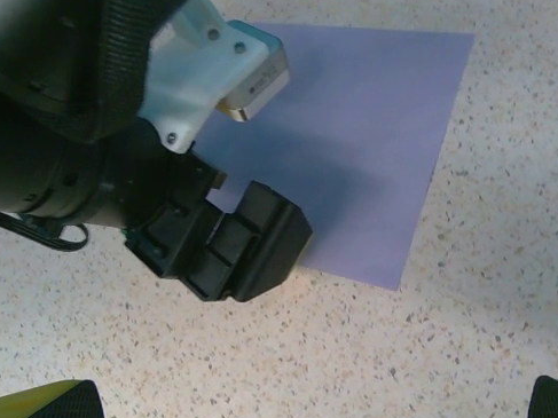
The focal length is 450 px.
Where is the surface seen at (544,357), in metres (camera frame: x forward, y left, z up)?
(0.217, -0.137, -0.077)

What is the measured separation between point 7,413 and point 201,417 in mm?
214

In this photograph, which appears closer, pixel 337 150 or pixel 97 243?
pixel 337 150

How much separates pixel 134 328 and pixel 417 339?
0.624 feet

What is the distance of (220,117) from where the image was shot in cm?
36.7

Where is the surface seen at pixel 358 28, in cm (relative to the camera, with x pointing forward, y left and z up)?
(35.6, -6.3, 14.2)

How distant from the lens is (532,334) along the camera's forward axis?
0.223 metres

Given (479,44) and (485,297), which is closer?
(485,297)

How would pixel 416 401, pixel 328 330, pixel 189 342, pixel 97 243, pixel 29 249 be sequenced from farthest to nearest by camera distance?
pixel 29 249
pixel 97 243
pixel 189 342
pixel 328 330
pixel 416 401

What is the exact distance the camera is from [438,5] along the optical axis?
1.110ft

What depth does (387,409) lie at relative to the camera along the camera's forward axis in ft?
0.765

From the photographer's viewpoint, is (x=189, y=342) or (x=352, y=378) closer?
(x=352, y=378)

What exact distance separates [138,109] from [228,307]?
0.543 ft

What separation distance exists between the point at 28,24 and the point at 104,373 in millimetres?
244

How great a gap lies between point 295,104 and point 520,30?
0.166 metres

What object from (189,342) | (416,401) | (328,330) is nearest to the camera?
(416,401)

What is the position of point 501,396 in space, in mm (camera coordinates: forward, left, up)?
(216, -114, -96)

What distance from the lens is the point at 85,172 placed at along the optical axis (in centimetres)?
18.7

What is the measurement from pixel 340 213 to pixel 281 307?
0.072 meters

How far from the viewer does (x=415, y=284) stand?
0.256 m

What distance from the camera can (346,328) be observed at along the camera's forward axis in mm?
260

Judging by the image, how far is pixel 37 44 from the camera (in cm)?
13.2

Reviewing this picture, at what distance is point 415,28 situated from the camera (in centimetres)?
33.7
